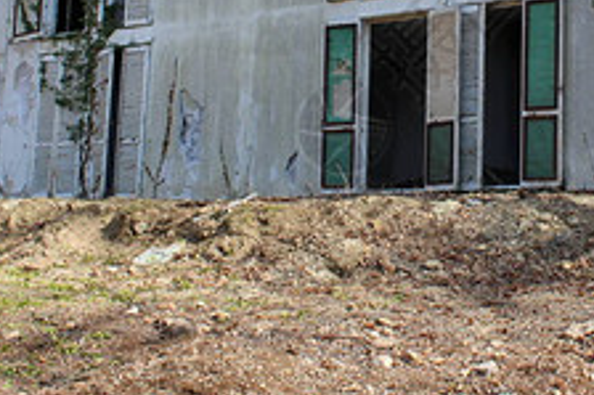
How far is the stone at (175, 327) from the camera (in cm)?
684.4
